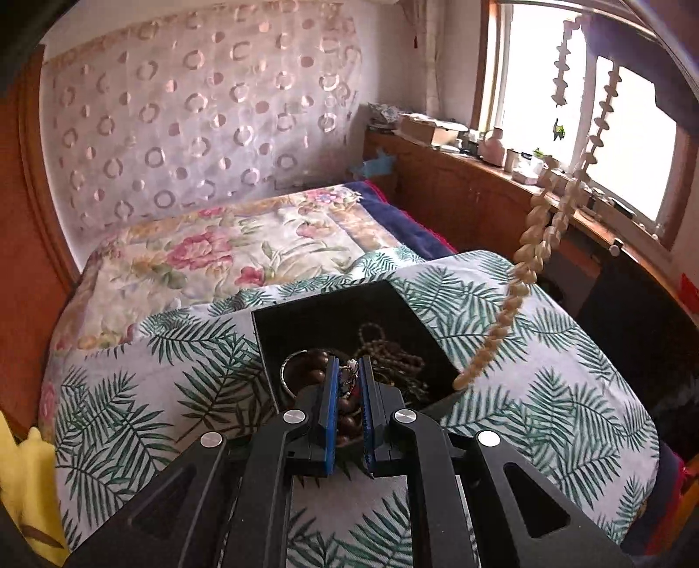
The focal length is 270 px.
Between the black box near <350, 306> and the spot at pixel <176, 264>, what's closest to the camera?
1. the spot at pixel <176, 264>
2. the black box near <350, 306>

2. the black box near <350, 306>

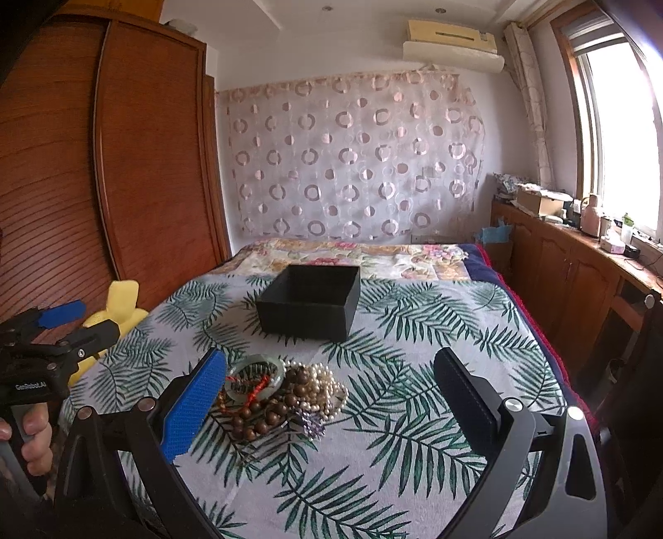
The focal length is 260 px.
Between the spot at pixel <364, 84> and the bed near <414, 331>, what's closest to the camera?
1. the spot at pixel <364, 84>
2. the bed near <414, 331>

2. the bed near <414, 331>

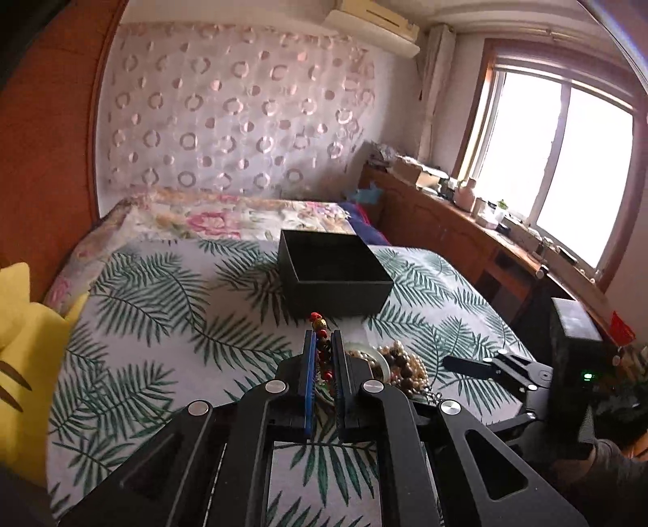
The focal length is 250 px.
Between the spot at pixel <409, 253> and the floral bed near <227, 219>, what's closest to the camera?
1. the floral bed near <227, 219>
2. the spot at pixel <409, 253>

2. the spot at pixel <409, 253>

